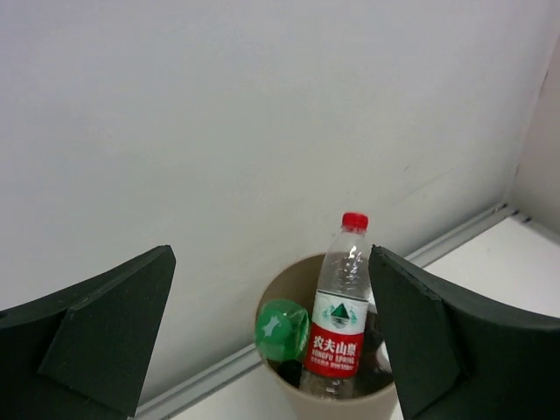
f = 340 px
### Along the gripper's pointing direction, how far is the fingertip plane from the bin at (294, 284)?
14.6 cm forward.

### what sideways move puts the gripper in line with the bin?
Looks like 2.3 cm right.

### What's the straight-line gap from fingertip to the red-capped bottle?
25.5 cm from the fingertips.

